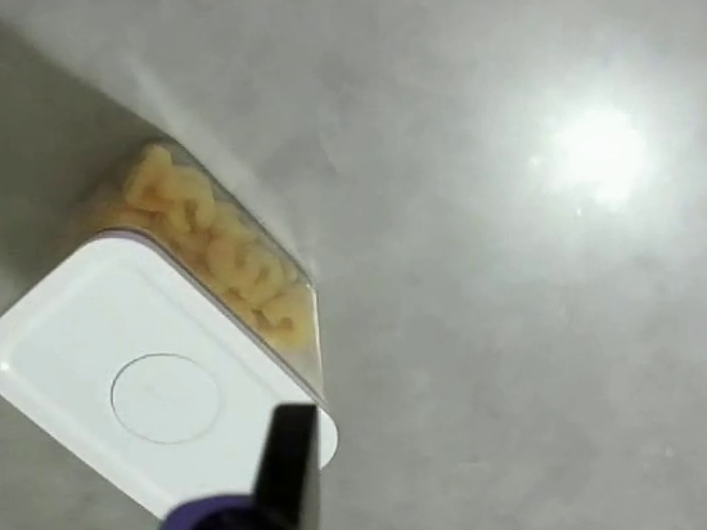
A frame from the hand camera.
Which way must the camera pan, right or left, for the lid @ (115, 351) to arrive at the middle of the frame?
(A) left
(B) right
(A)
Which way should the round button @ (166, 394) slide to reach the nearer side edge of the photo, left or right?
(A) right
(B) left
(B)
